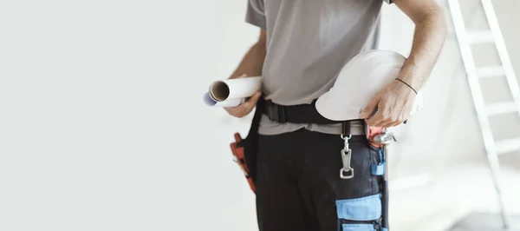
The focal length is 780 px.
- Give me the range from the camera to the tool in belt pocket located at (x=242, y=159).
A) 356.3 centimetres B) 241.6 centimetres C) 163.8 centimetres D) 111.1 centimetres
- B
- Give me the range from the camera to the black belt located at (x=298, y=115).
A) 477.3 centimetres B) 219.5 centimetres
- B
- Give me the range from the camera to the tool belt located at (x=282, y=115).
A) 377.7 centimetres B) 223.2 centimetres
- B
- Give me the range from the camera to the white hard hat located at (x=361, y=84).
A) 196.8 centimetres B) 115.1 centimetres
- A
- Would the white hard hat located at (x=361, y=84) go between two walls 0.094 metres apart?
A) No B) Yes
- A
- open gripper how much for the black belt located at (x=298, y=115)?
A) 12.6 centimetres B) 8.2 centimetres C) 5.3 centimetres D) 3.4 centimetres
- C
